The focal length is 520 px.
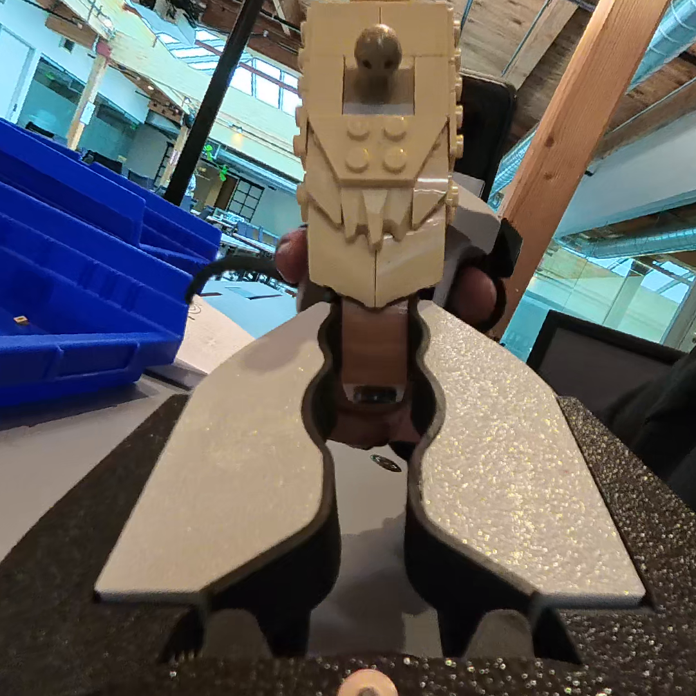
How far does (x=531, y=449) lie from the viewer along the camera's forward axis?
8.1cm

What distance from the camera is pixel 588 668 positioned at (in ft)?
0.176

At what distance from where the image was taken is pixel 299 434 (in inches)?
3.38

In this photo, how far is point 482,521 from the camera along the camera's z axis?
0.070m

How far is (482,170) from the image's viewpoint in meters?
0.272

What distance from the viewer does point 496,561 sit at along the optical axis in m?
0.065

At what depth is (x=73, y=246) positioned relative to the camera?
0.475 metres

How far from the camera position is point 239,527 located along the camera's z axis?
0.071m

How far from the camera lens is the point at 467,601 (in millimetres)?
67
